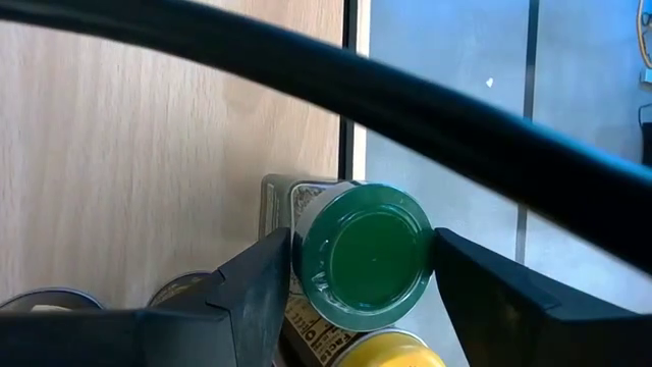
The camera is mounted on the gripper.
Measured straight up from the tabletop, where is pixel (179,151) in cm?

0.0

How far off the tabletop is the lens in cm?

18.9

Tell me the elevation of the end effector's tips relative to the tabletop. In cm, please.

9.7

